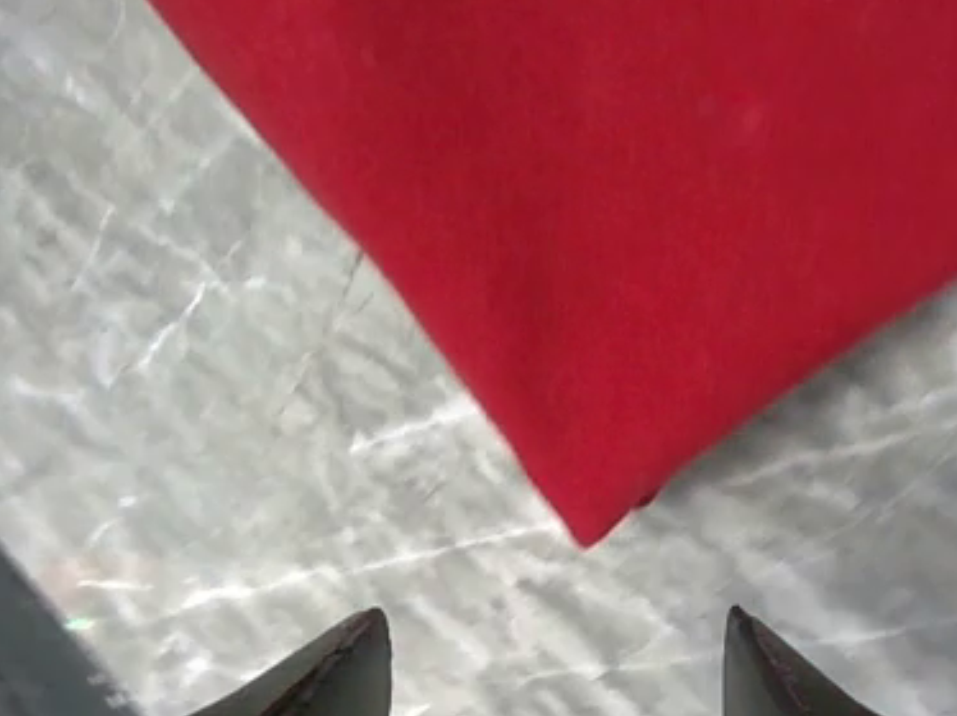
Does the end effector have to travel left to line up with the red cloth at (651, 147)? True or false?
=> False.
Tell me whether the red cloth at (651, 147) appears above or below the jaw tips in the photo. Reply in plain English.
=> In the photo, the red cloth at (651, 147) is above the jaw tips.
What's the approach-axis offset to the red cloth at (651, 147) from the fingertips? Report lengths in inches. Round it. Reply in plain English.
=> The gripper's remaining advance to be level with the red cloth at (651, 147) is 2 inches.
